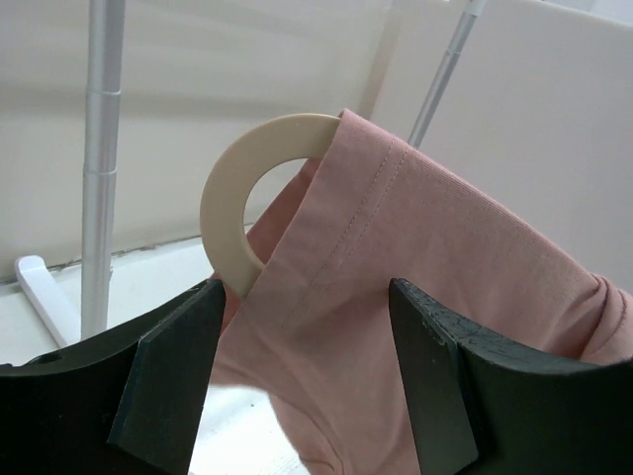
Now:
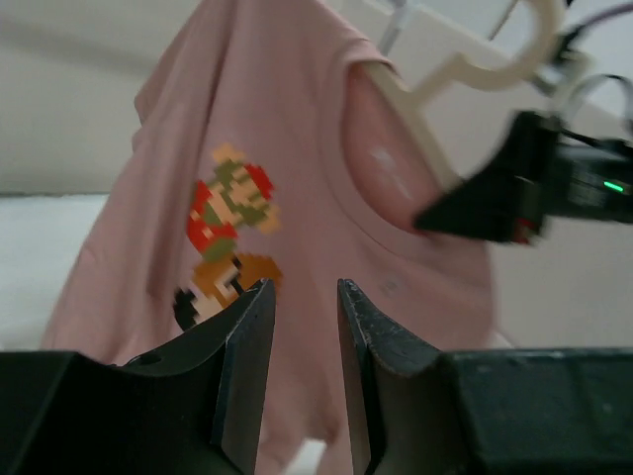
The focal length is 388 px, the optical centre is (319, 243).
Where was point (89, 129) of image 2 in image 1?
[174, 178]
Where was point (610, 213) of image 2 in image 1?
out of view
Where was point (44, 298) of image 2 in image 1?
hidden
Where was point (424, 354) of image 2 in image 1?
on the gripper
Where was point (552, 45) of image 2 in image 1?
out of view
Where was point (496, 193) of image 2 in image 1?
out of view
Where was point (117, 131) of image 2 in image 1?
[198, 175]
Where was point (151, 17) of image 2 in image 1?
[220, 57]
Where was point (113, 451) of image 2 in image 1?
on the gripper
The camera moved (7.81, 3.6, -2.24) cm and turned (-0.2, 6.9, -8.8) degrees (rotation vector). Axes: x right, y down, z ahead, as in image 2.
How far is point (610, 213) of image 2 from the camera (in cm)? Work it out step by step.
Match in image 1: out of view, so can't triangulate
Depth ≈ 27.4 cm
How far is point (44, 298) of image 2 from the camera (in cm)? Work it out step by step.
Match in image 1: hidden, so can't triangulate
Depth ≈ 47.6 cm
